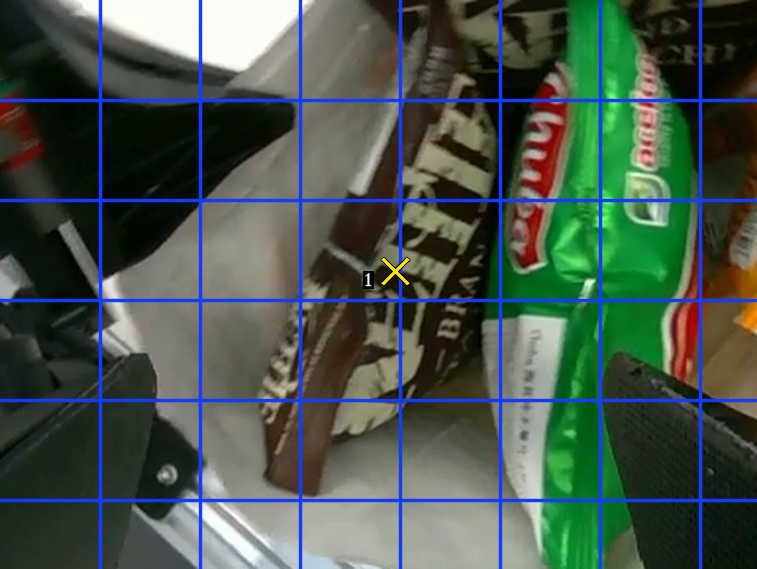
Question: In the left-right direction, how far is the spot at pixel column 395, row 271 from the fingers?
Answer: 0.6 cm right

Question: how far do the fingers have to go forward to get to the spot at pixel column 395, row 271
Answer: 8.7 cm

